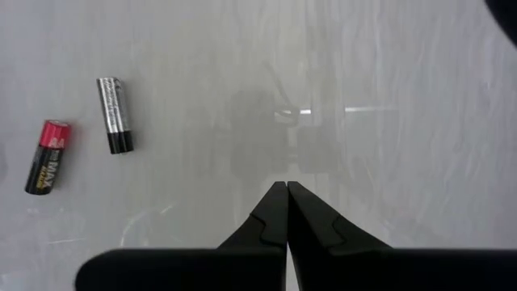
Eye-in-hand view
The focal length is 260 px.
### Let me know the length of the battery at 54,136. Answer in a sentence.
In the real world, the longest dimension of the battery at 54,136 is about 5.0 centimetres.

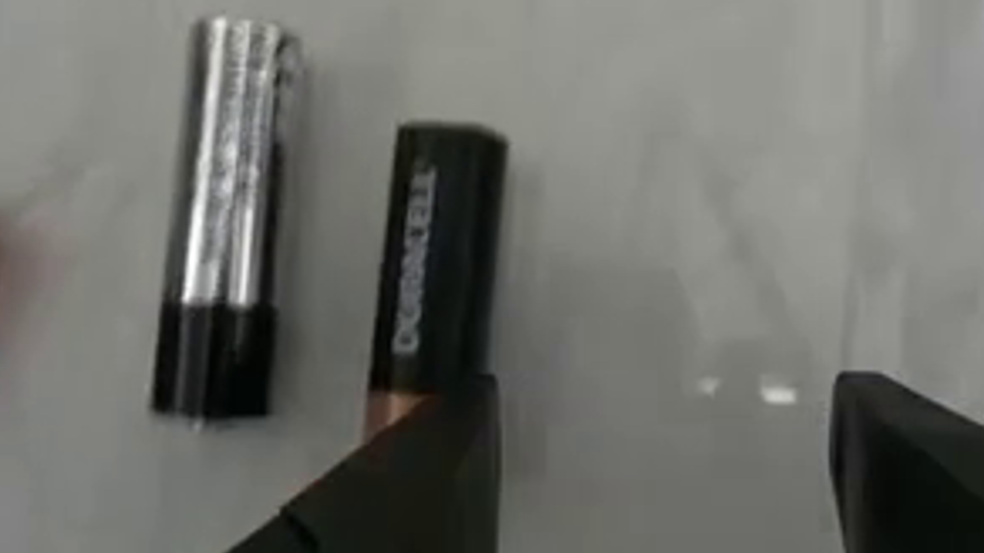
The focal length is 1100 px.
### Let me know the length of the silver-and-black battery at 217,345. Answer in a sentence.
In the real world, the longest dimension of the silver-and-black battery at 217,345 is about 4.8 centimetres.

